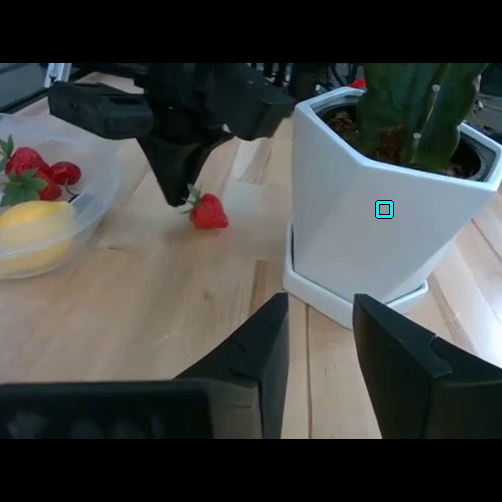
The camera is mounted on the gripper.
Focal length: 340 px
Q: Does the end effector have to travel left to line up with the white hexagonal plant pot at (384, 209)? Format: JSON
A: {"result": false}
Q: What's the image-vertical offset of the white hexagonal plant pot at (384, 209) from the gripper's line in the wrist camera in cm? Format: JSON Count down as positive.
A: {"down_cm": -1.1}
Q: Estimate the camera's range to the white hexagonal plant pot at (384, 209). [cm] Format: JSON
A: {"result_cm": 19.0}
